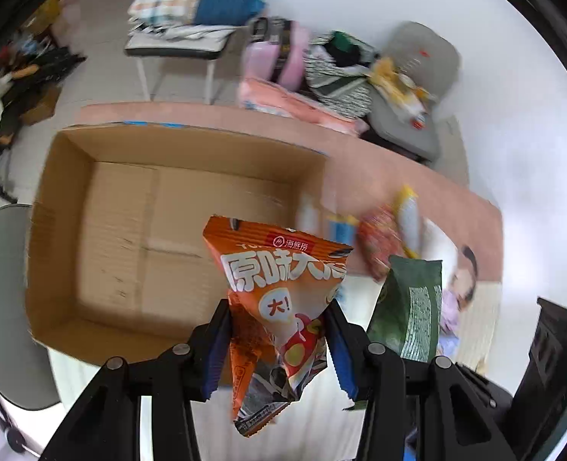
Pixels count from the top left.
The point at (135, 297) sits 0.26 m from the camera.
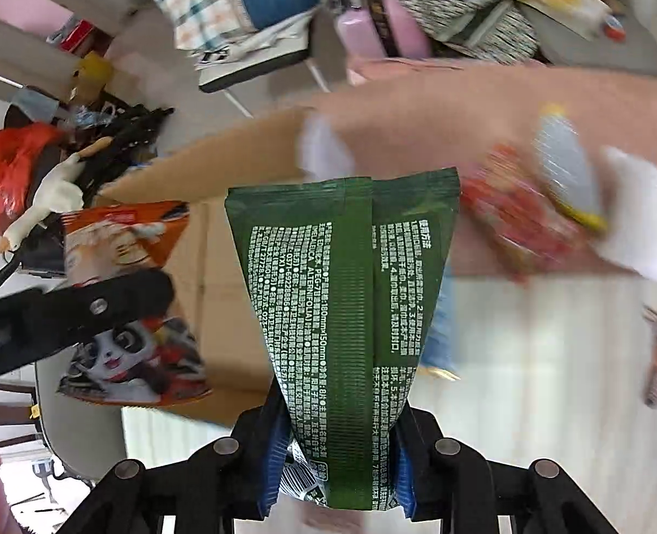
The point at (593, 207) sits 0.21 m from the camera.
